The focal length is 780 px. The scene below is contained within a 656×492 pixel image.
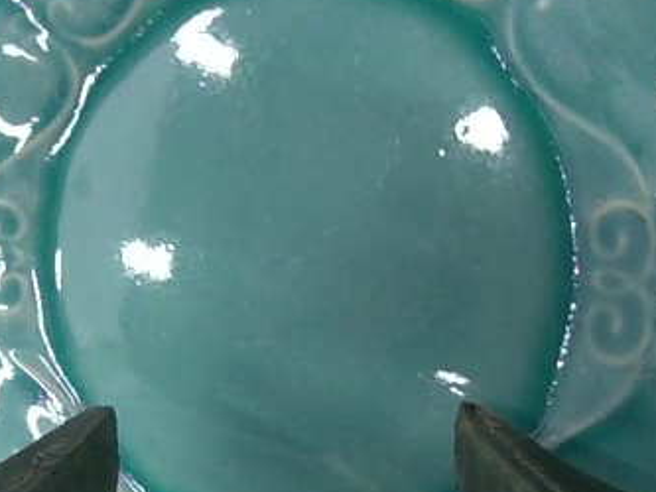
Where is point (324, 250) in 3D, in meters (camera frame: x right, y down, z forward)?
(-0.001, 0.001, 0.176)

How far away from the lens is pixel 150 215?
194 mm

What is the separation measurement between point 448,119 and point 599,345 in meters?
0.055

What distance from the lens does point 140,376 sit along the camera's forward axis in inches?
7.66

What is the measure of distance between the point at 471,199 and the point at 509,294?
0.021 meters

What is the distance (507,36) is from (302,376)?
0.275 ft

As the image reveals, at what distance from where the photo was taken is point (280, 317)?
180mm

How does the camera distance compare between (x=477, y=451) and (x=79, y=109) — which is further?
(x=79, y=109)

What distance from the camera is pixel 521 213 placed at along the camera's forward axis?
0.515 feet

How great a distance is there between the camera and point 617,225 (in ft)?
0.473

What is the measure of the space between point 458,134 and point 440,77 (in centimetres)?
1.2

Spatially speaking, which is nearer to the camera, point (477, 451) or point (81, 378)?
point (477, 451)

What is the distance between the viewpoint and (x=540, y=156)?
0.506ft

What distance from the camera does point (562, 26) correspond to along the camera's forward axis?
0.480 ft

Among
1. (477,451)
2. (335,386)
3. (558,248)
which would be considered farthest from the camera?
(335,386)

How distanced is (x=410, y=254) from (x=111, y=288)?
0.264 ft

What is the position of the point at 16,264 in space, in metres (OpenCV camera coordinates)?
(-0.084, 0.005, 0.205)

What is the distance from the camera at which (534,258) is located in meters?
0.155

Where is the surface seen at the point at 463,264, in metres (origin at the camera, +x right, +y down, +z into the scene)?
(0.028, 0.004, 0.162)

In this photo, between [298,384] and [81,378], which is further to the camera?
[81,378]

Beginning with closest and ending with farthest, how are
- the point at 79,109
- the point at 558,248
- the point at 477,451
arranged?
the point at 477,451
the point at 558,248
the point at 79,109

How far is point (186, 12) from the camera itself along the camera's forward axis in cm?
18.9

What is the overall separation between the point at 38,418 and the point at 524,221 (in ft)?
0.438
